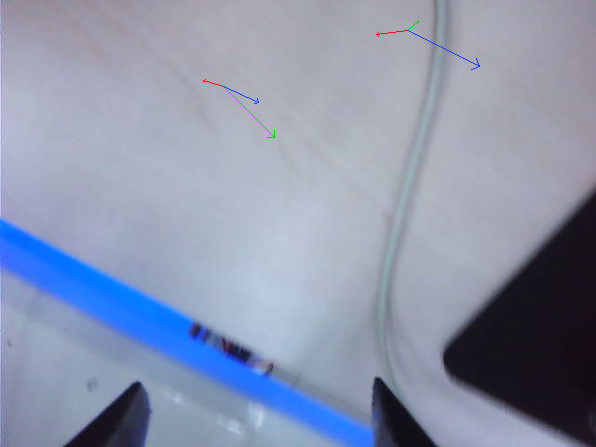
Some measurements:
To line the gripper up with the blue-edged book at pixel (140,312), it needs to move 0.08 m left.
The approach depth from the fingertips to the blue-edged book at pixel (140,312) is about 0.10 m.
